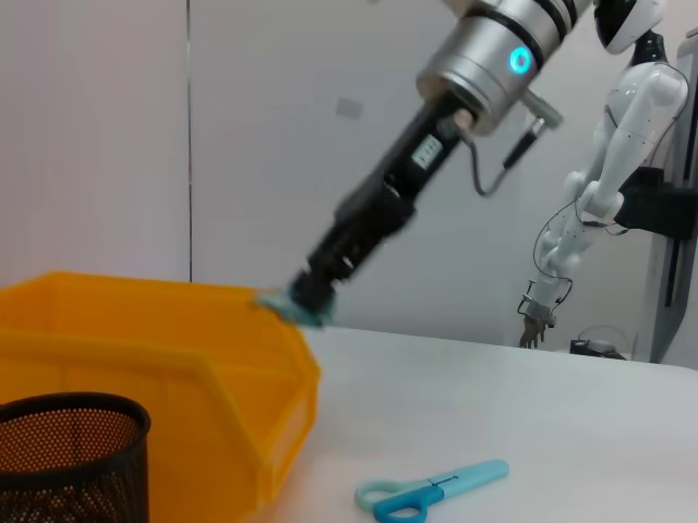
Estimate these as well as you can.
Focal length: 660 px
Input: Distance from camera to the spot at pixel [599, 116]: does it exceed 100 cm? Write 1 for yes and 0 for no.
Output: 1
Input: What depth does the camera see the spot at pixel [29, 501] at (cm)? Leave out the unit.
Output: 26.9
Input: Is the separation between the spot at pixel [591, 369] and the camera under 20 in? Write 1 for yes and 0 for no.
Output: 0
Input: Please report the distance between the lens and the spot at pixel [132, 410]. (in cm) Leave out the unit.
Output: 33.1
